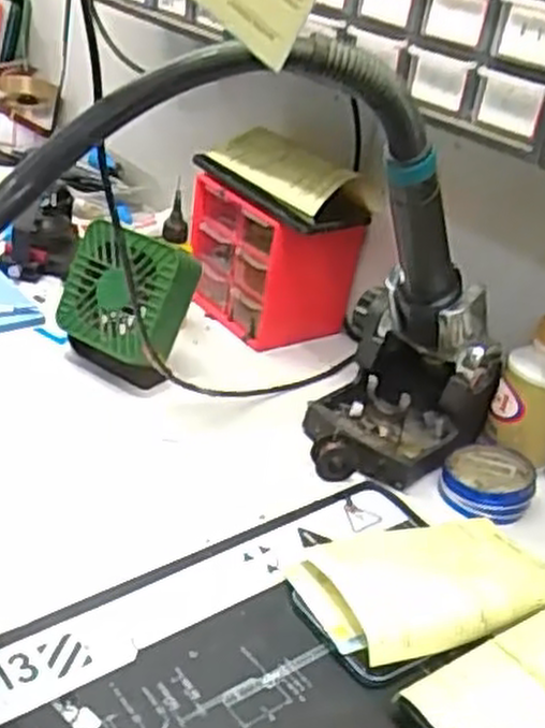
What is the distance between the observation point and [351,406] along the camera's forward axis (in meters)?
0.666

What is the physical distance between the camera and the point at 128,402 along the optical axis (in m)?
0.668

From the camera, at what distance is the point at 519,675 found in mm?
448

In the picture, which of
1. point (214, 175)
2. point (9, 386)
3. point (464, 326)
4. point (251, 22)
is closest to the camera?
point (251, 22)

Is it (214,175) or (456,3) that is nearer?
(456,3)

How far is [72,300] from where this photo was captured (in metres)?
0.667

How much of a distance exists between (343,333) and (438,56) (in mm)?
310

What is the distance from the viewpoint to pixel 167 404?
0.665 metres

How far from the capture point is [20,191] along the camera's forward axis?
412 millimetres

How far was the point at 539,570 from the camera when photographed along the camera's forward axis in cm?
52.3

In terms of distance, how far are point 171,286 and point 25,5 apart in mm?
633

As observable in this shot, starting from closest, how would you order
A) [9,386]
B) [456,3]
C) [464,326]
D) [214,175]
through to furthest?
[456,3]
[464,326]
[9,386]
[214,175]

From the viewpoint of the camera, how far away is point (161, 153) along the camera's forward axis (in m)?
0.948

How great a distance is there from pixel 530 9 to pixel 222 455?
0.353 m

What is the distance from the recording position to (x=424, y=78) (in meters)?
0.533

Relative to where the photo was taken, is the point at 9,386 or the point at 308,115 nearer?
the point at 9,386

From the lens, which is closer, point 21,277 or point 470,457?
point 470,457

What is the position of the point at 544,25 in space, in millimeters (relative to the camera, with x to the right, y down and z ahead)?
(138, -171, 475)

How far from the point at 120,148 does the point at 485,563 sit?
0.631 meters

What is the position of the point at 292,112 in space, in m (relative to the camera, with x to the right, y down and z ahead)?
(0.016, -0.230, 0.819)

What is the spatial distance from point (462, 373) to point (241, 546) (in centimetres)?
20.6

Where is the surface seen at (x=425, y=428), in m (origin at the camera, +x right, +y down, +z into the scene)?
(0.116, 0.052, 0.661)

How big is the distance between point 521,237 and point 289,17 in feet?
1.391
